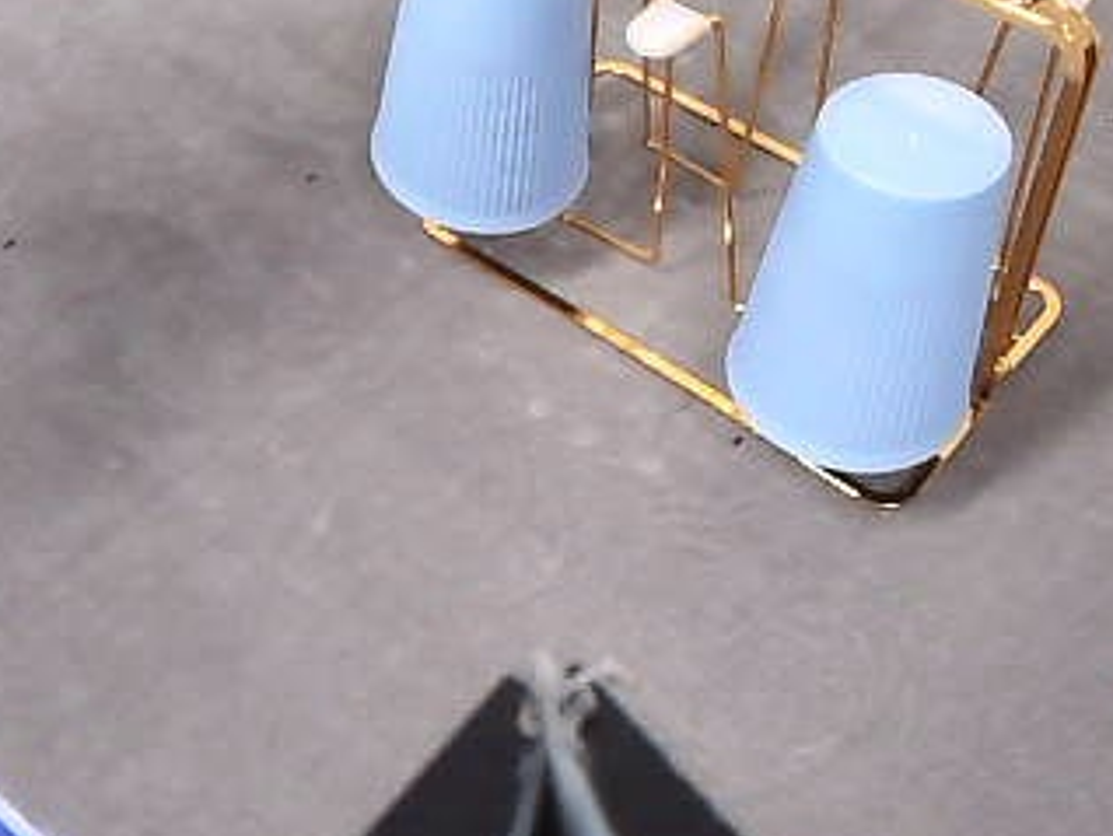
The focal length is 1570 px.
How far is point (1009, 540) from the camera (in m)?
0.537
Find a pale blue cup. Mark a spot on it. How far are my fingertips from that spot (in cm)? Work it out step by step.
Where the fingertips would meet: at (562, 711), depth ~ 13.4 cm
Pale blue cup: at (852, 362), depth ~ 47.5 cm
Ahead = object depth - fingertip depth = 47.5 - 13.4 = 34.1 cm
Right of the fingertips ~ 8.7 cm
Down from the fingertips ~ -4.0 cm
Distance = sqrt(ahead**2 + right**2 + down**2) = sqrt(34.1**2 + 8.7**2 + (-4.0)**2) = 35.4 cm
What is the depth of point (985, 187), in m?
0.439
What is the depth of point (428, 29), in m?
0.502
